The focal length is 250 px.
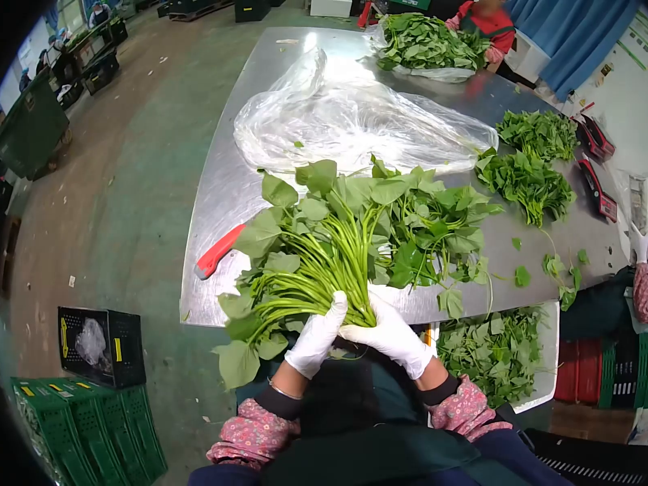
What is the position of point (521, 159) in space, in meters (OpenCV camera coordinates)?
(0.569, -0.247, 0.525)

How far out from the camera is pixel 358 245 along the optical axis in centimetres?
33.3

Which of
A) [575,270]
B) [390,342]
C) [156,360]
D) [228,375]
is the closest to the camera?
[228,375]

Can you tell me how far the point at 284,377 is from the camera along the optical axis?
0.309 metres

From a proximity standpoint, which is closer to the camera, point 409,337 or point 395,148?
point 409,337

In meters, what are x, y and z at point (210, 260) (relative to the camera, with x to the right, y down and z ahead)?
(-0.225, 0.033, 0.457)

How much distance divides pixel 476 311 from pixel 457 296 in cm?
7.3

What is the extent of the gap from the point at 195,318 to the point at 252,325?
201 millimetres

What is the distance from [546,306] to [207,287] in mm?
1137

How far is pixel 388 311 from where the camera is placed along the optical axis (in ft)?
1.078

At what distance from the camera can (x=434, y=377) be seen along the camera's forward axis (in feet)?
0.974

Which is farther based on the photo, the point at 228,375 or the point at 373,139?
the point at 373,139

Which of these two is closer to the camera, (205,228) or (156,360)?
(205,228)

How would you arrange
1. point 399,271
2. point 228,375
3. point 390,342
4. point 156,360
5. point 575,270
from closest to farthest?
point 228,375 → point 390,342 → point 399,271 → point 575,270 → point 156,360

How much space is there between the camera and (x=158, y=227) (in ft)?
4.098

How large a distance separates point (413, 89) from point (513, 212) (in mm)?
592

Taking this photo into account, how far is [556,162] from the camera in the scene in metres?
0.759

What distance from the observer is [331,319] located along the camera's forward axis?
0.313m

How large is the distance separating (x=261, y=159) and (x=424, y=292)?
1.514 feet

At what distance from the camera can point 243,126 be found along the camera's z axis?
53.3cm

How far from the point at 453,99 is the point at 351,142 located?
69.9 cm

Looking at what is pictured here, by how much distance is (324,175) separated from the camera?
337 mm

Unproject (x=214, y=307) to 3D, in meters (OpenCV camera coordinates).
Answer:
(-0.216, 0.124, 0.443)
